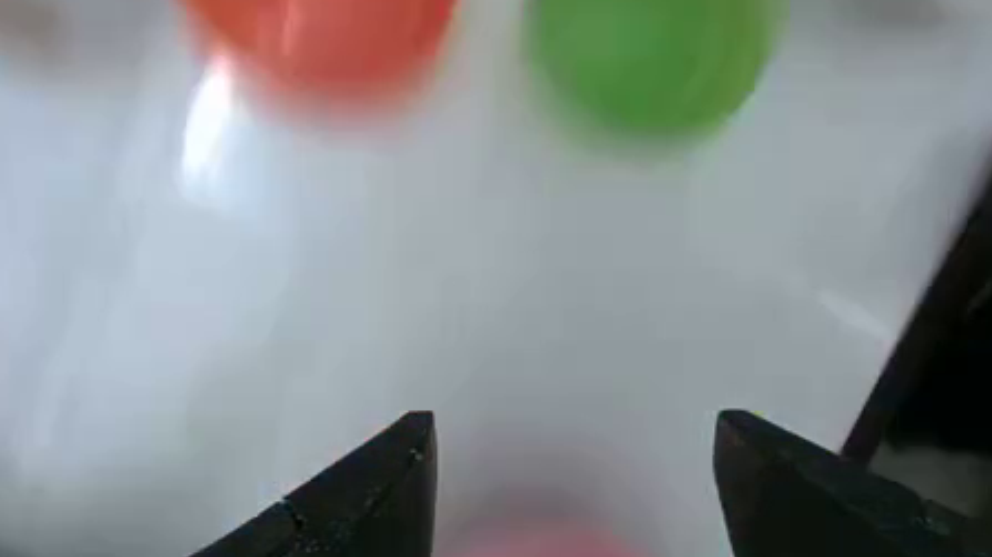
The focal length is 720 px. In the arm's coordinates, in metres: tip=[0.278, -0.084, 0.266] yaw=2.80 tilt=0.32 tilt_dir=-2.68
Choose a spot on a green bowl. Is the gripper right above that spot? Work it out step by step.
Green bowl: at (651, 16)
Going straight down, the gripper lands at: (417, 296)
Offset right in the image ≈ 0.114 m
Offset up in the image ≈ 0.137 m
Image right, in the arm's axes = (cos(yaw), sin(yaw)) = (cos(2.80), sin(2.80)) = (-0.942, 0.335)
Image up, in the arm's axes = (-sin(yaw), cos(yaw)) = (-0.335, -0.942)
Move = offset right · image right + offset up · image up = 0.114 · (-0.942, 0.335) + 0.137 · (-0.335, -0.942) = (-0.153, -0.091) m
New position = tip + move = (0.278, -0.084) + (-0.153, -0.091) = (0.125, -0.175) m
Length of the move = √((-0.153)² + (-0.091)²) = 0.178 m
Lined up (within 0.02 m)? 0.178 ≥ 0.02, so no
